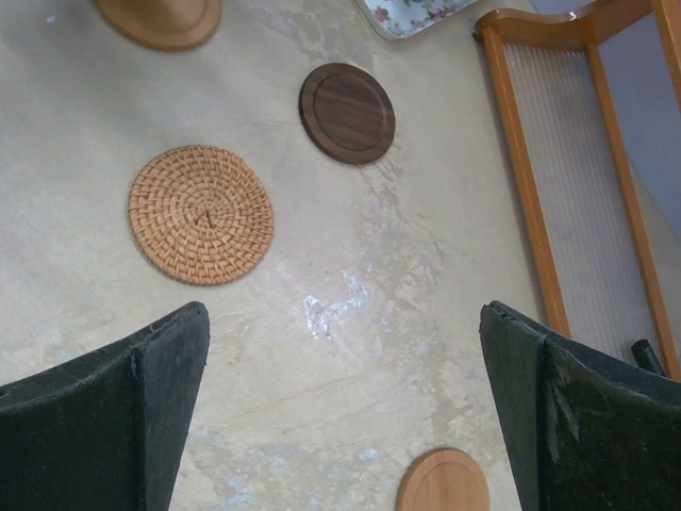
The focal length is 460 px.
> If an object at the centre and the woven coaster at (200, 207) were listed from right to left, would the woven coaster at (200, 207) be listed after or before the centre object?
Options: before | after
after
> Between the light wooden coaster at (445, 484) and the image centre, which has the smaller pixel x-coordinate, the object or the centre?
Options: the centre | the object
the centre
